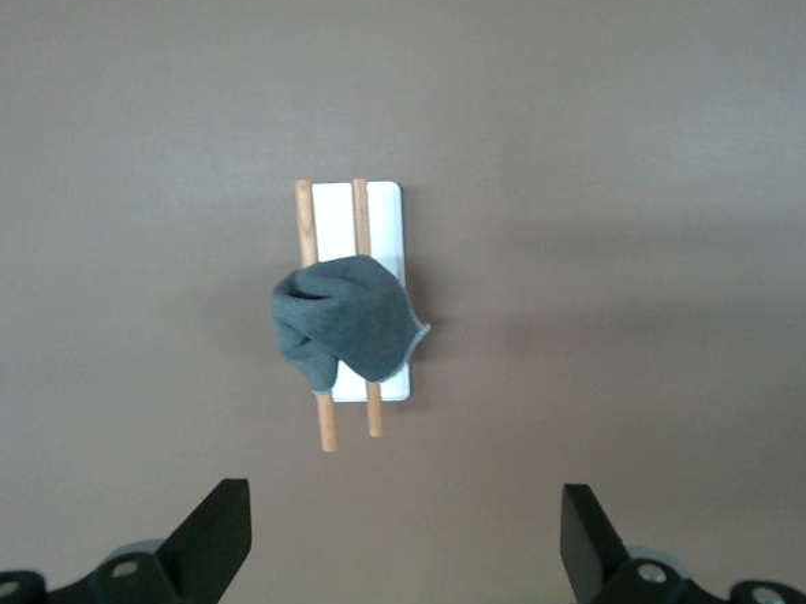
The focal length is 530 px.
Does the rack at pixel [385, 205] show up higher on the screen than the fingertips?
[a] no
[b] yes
[b] yes
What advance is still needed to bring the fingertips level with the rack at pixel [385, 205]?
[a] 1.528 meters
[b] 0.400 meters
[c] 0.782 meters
[b] 0.400 meters
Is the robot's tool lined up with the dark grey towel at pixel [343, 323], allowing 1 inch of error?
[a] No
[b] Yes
[a] No
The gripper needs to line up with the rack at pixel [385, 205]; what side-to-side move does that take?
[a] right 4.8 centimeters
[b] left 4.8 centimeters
[b] left 4.8 centimeters
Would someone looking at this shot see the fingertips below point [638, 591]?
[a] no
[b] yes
[a] no
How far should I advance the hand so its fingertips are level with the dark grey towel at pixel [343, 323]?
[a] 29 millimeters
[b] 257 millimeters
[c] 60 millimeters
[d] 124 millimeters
[b] 257 millimeters
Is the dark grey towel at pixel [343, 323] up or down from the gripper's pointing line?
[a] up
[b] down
[a] up
